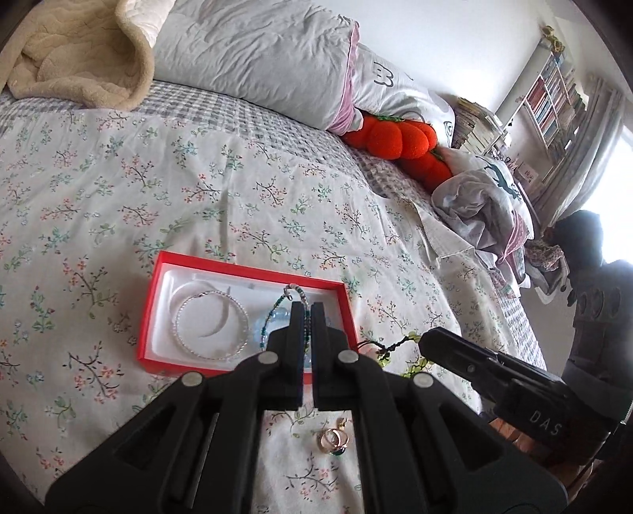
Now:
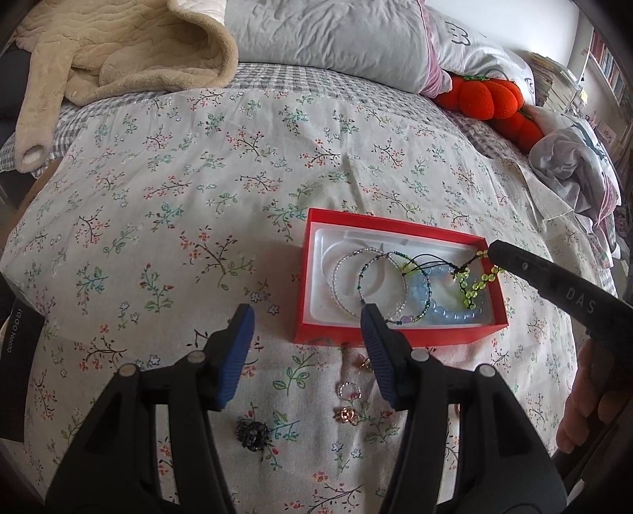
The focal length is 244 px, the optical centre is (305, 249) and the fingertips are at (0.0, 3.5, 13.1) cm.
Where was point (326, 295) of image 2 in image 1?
[170, 333]
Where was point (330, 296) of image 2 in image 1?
[173, 334]
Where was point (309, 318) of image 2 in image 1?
[150, 353]
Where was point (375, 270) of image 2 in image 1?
[219, 312]
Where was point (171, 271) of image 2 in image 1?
[54, 295]
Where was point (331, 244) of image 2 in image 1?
[181, 285]
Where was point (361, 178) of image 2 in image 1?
[233, 217]
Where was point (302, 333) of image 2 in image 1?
[146, 366]
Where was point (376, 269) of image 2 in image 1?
[220, 310]
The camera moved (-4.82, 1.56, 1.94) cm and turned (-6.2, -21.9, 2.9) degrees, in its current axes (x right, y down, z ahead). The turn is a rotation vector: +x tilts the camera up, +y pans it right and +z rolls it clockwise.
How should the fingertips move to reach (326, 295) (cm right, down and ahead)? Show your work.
Match in image 1: (170, 333)
Lens distortion: too large to triangulate
Depth ≈ 16.8 cm
Right of the camera = (x − centre x) × depth ÷ focal length = (326 − 305) × 16.8 ÷ 244 = 1.4 cm
Down from the camera = (y − centre y) × depth ÷ focal length = (295 − 249) × 16.8 ÷ 244 = 3.2 cm
Offset = (right, down, depth) − fingertips = (1.4, 3.2, 16.8) − (0.0, 3.5, 13.1) = (1.4, -0.3, 3.7) cm
Between the fingers? no
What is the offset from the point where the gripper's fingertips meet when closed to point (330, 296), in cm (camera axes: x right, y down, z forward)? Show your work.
Match in image 1: (173, 334)
Lens distortion: too large to triangulate
Depth ≈ 16.9 cm
Right of the camera = (x − centre x) × depth ÷ focal length = (330 − 305) × 16.9 ÷ 244 = 1.7 cm
Down from the camera = (y − centre y) × depth ÷ focal length = (296 − 249) × 16.9 ÷ 244 = 3.3 cm
Offset = (right, down, depth) − fingertips = (1.7, 3.3, 16.9) − (0.0, 3.5, 13.1) = (1.7, -0.2, 3.8) cm
Between the fingers? no
